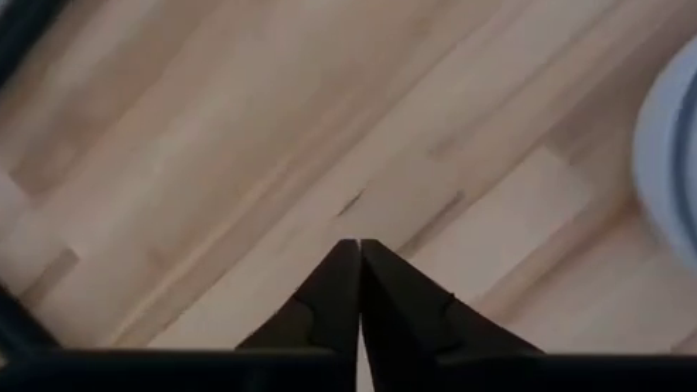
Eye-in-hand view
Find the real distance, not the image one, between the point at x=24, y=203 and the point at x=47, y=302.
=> about 6.7 cm
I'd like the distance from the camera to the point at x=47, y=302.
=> about 29.4 cm
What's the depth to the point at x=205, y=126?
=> about 26.8 cm
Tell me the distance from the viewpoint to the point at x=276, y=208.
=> about 27.3 cm
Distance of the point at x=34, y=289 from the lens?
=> about 29.3 cm
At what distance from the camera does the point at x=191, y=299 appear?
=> about 28.5 cm
